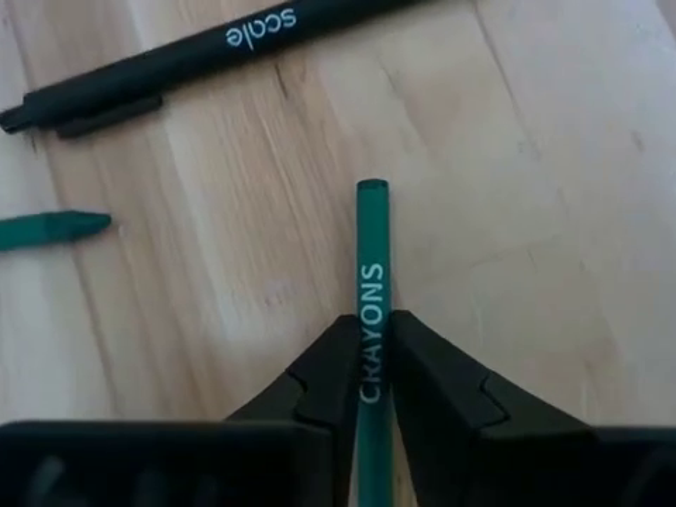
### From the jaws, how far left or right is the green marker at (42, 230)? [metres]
Left by 0.078 metres

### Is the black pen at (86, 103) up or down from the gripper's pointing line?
Up

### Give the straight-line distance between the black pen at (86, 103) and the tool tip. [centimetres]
8.8 centimetres

